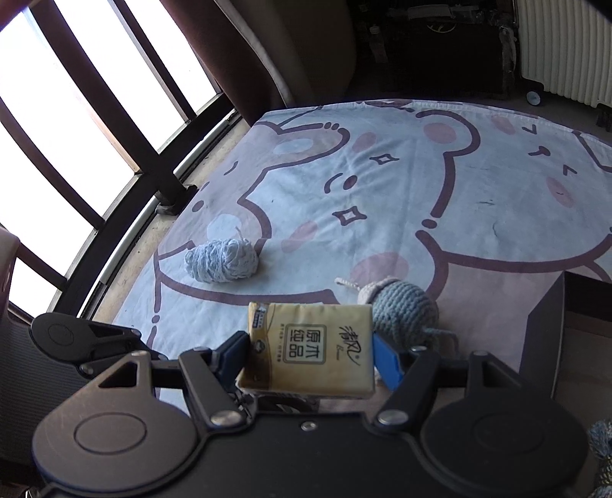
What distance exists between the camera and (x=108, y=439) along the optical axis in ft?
0.131

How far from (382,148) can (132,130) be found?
1.435 ft

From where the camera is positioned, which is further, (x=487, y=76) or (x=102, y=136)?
(x=487, y=76)

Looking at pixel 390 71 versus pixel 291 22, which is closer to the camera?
pixel 291 22

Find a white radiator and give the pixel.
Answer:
[566,50]

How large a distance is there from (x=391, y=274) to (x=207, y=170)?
0.523m

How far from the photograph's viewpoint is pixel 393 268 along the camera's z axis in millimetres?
239

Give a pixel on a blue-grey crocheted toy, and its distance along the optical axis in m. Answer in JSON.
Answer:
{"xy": [402, 310], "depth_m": 0.168}

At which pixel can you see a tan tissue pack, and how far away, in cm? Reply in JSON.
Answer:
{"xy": [312, 349], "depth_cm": 13.1}

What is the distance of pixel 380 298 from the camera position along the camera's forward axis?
0.599ft

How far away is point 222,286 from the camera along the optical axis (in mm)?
294

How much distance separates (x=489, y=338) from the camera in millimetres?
180

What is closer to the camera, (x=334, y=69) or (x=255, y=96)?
(x=255, y=96)

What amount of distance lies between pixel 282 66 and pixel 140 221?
17.16 inches

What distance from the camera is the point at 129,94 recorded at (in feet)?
1.295

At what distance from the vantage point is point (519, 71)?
1.744 ft

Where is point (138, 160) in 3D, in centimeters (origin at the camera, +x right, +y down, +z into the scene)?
(-32.5, -19.9, 43.7)

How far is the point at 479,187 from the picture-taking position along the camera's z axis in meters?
0.257

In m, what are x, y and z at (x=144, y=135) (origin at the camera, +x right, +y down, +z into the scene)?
(-0.315, -0.245, 0.427)

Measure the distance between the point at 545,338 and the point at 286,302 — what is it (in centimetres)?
21.0
